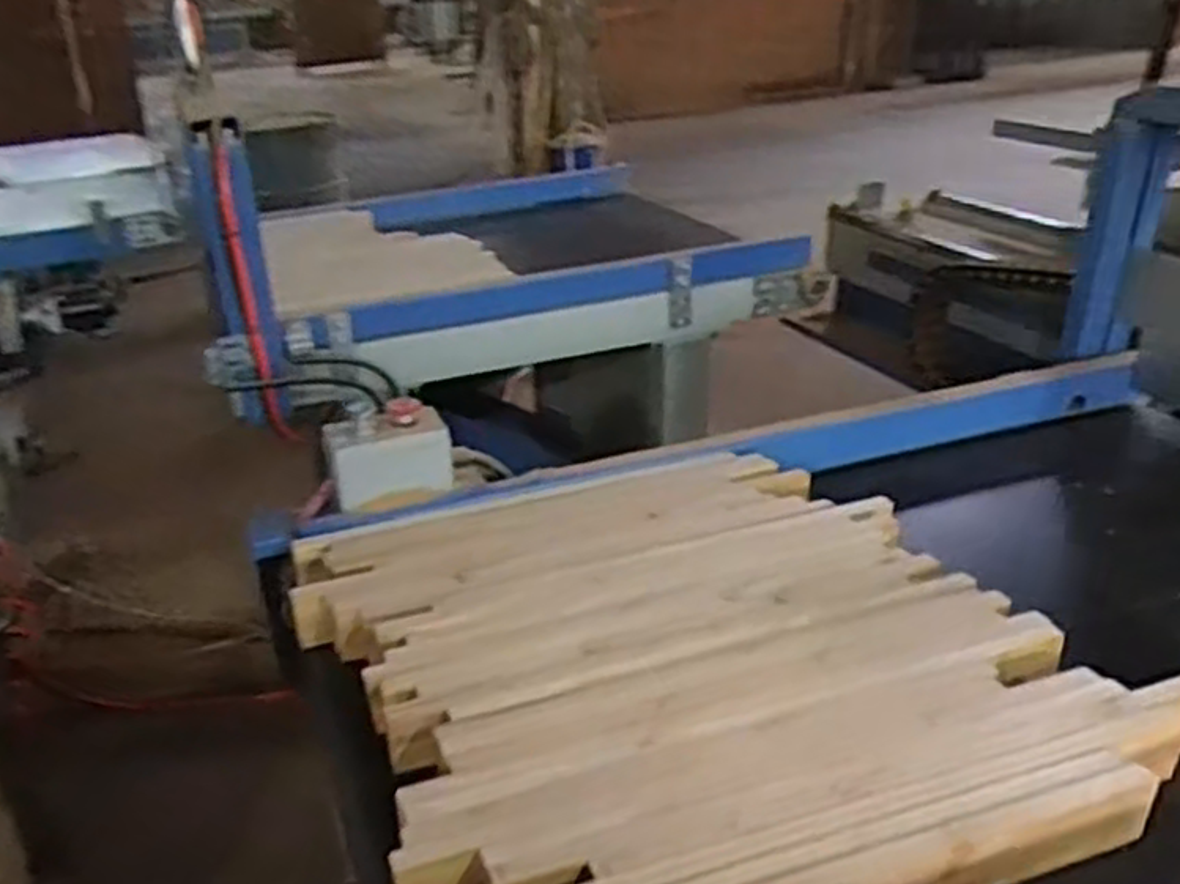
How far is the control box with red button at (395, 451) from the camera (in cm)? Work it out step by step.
Edges: (328, 471), (451, 438)
True span ~ 13.8 cm
Span in the image = sqrt((451 - 328)**2 + (471 - 438)**2) = 127 px
Focal length ~ 1020 px
Distance from the camera = focal length * true span / span in the image = 1020 * 13.8 / 127 = 110.8 cm
